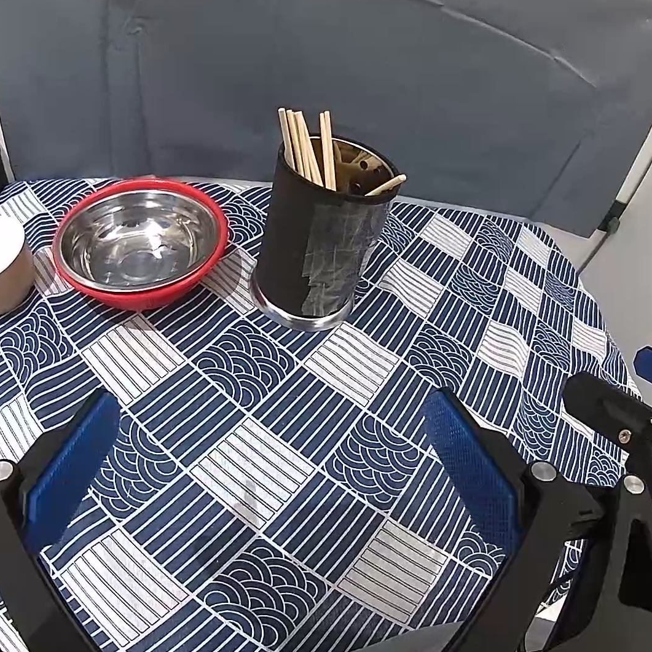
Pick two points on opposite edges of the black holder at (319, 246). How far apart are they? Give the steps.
Actual size: about 19.1 cm
Opposite edges: (304, 329), (344, 140)
Apparent size = sqrt((344 - 304)^2 + (329 - 140)^2) = 193 px
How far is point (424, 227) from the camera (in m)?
0.538
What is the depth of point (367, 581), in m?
0.222
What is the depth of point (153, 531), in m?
0.231
